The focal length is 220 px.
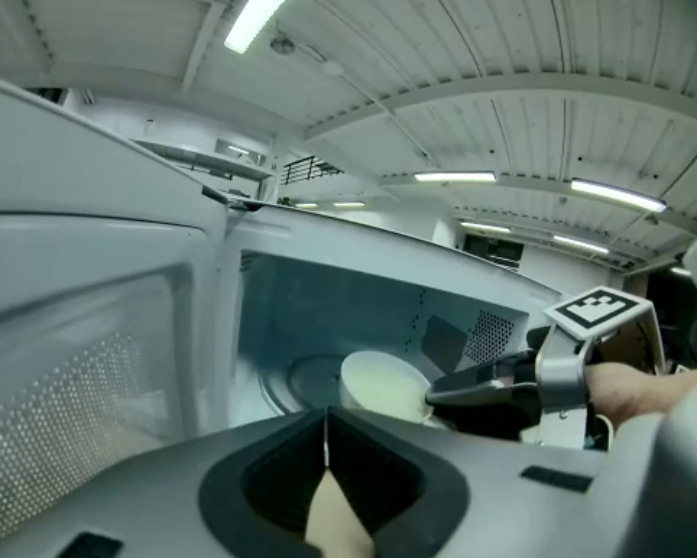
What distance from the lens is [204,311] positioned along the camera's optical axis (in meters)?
0.121

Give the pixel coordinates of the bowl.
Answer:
(381,382)

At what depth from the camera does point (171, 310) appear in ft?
0.293

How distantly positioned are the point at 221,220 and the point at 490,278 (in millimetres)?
218

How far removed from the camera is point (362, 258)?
0.160 metres

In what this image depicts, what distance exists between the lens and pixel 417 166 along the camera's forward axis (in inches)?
151.60

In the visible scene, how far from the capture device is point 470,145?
274.2 cm

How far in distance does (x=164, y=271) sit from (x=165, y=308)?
2.2 cm

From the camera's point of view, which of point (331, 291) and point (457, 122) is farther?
point (457, 122)

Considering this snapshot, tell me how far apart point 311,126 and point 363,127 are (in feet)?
2.735

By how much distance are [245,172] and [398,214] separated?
347.2 cm

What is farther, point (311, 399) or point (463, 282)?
point (311, 399)

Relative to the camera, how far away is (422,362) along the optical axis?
1.207 ft

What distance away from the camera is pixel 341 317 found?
0.439m

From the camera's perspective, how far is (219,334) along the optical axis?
0.152m

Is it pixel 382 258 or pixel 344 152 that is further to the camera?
pixel 344 152

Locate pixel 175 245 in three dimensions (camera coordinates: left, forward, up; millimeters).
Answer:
(76, 80, 17)

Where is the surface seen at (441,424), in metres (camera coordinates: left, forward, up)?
(-0.090, 0.172, -0.133)
